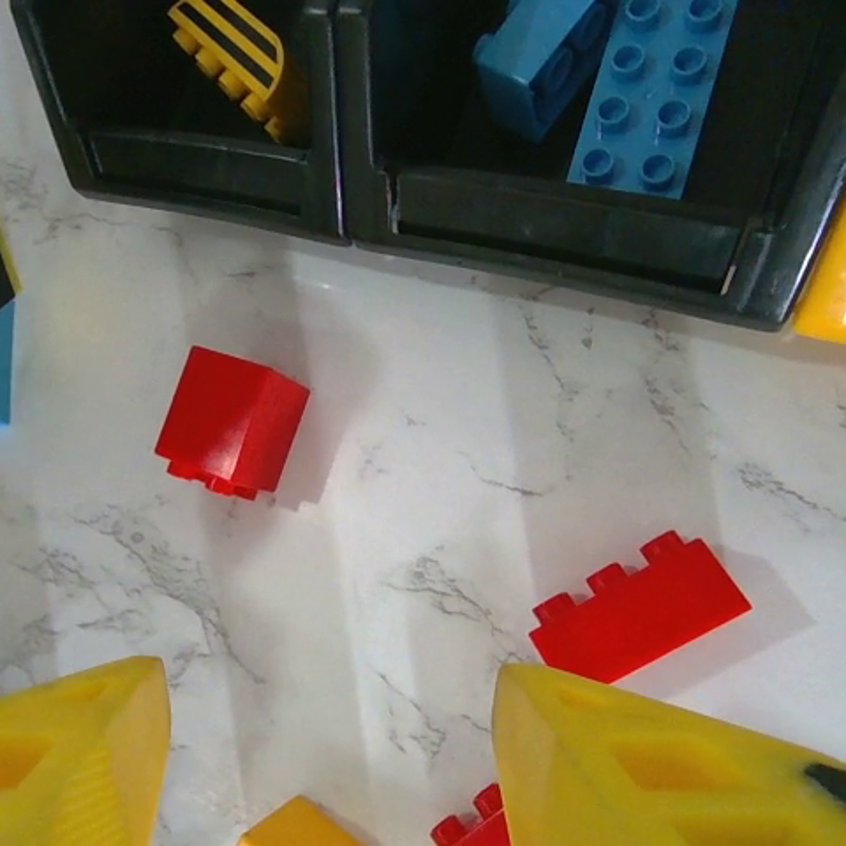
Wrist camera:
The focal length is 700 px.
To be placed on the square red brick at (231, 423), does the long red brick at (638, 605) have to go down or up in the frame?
up

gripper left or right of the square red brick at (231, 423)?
right

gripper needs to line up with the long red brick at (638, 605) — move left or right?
right

